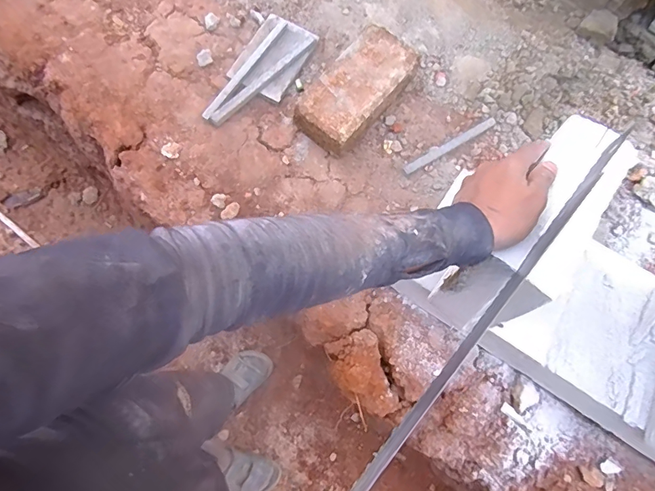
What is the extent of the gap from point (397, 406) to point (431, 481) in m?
0.72

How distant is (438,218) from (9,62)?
0.81m

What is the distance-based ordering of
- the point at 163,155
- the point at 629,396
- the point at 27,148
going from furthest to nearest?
the point at 27,148 > the point at 163,155 > the point at 629,396

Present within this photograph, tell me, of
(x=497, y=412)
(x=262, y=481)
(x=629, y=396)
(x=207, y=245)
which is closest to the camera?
(x=207, y=245)

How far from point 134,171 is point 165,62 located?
0.661 ft

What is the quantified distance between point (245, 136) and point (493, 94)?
42.8 centimetres

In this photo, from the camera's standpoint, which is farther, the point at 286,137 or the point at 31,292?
the point at 286,137

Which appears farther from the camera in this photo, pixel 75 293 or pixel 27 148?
pixel 27 148

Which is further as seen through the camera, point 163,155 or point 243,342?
point 243,342

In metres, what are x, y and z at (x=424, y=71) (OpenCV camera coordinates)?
(0.171, -0.305, 0.761)

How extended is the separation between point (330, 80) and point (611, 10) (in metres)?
0.53

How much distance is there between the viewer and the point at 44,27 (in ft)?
2.46

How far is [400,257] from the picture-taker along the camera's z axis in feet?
1.09

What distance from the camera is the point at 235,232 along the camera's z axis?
0.937ft

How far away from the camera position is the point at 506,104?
0.74m

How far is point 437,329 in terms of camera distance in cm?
63.7

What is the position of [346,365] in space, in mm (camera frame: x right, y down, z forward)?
(27, 171, 614)

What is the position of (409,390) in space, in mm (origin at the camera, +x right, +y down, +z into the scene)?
(119, 209, 625)

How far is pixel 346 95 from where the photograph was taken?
67.3cm

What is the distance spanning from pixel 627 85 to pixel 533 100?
162 mm

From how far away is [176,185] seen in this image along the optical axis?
0.69 meters

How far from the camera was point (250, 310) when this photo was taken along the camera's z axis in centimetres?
30.1

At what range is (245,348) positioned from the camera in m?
1.30
